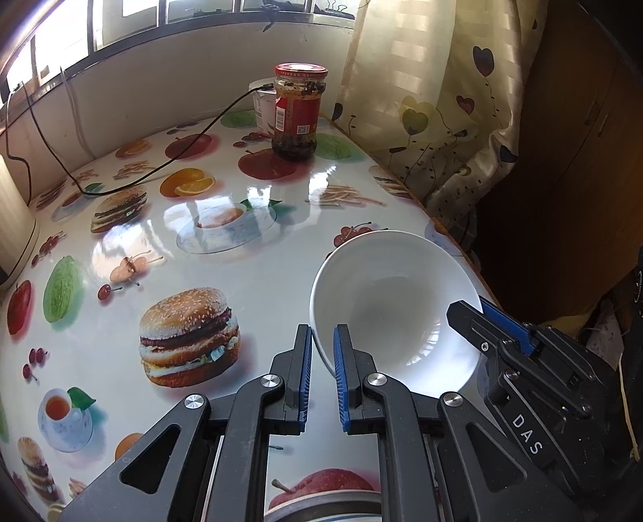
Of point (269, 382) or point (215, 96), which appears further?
point (215, 96)

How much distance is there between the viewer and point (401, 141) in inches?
16.23

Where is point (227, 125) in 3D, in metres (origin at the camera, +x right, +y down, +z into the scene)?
(-0.171, -0.267, 0.380)

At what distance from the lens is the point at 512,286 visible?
68.7 cm

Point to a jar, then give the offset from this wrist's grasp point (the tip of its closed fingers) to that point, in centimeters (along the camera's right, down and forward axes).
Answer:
(298, 112), offset (-2.6, -23.2, 13.4)

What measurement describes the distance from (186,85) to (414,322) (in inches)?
20.39

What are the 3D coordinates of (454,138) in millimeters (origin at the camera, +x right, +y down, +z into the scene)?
(280, -272, 405)

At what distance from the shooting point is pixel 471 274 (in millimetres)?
253

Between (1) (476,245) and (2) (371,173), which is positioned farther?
(1) (476,245)

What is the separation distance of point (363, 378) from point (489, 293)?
0.25 metres

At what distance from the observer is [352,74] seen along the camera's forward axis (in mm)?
358

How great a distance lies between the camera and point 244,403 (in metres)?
0.07

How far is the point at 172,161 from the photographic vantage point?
0.968 feet

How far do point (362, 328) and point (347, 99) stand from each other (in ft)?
1.46

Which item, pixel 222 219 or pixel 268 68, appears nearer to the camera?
pixel 222 219

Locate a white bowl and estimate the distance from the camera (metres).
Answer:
[396, 309], 0.161 metres

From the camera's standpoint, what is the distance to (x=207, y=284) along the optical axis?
0.21 m

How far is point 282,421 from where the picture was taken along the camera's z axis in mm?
66

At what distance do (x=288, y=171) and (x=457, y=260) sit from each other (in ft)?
0.80

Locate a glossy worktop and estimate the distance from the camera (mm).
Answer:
(249, 281), 216 mm
